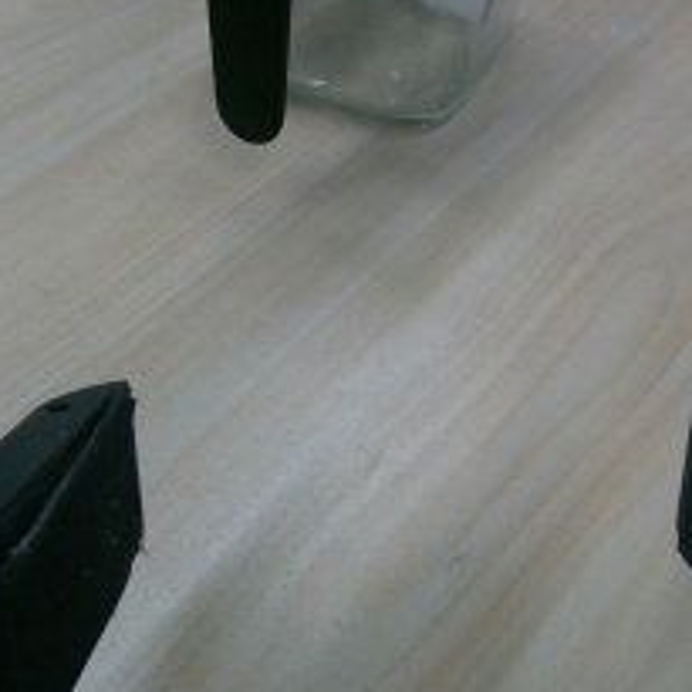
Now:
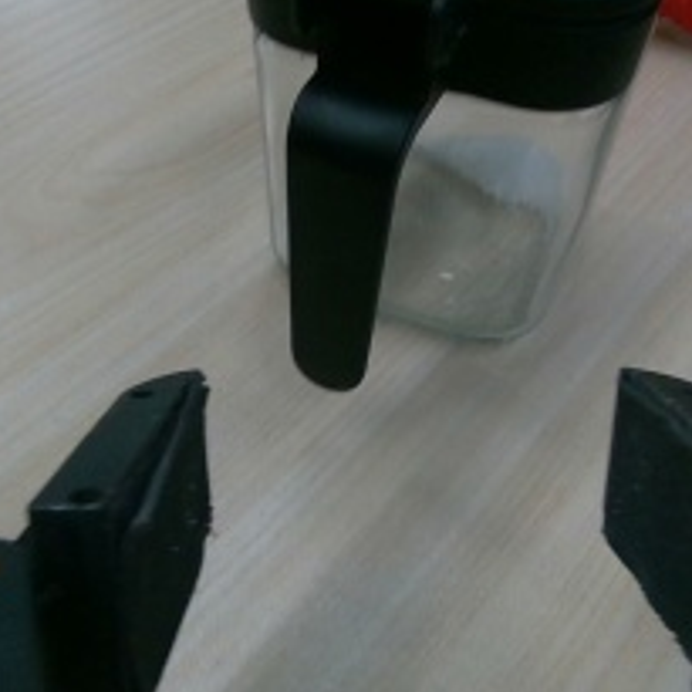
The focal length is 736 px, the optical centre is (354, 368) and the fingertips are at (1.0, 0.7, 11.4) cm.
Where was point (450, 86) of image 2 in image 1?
out of view
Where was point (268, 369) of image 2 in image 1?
[202, 145]
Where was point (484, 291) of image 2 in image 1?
[413, 86]
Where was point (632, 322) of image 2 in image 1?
[551, 117]
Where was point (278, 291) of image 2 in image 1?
[210, 78]
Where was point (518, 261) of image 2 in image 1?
[444, 61]
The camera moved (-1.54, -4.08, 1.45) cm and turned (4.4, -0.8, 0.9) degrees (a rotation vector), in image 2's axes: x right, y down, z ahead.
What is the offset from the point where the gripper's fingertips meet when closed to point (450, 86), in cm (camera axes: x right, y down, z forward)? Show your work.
In image 1: out of view, so can't triangulate
Depth by eye ≈ 12.3 cm
Right of the camera = (x - centre x) × depth / focal length = (450 - 354) × 12.3 / 736 = 1.6 cm
Down from the camera = (y - centre y) × depth / focal length = (86 - 368) × 12.3 / 736 = -4.7 cm
Offset = (right, down, depth) - fingertips = (1.6, -4.7, 12.3) - (1.0, 0.7, 11.4) = (0.6, -5.4, 0.9) cm
Would closing now pinch that exact spot? no
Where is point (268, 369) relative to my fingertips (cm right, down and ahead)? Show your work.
In image 1: (202, 145)
Lens distortion: small
Without the rotation = (202, 145) rotated by (-4.4, 0.8, -0.9) degrees = (213, 208)
Parallax in y = 208 - 369 = -161 px
Pixels from centre = 208 - 368 = -160 px
Depth = (focal length × move down - pixels from centre × move ahead) / parallax = (736 × (-4.08) - (-160) × 1.45) / (-161) = (-3002.88 - (-232)) / (-161) = -2770.88 / (-161) = 17.2 cm
Right of the camera = (x - centre x) × depth / focal length = (268 - 354) × 17.2 / 736 = -2.0 cm
Down from the camera = (y - centre y) × depth / focal length = (369 - 368) × 17.2 / 736 = 0.0 cm
Offset = (right, down, depth) - fingertips = (-2.0, 0.0, 17.2) - (1.0, 0.7, 11.4) = (-3.0, -0.7, 5.8) cm
Would closing now pinch that exact spot? no
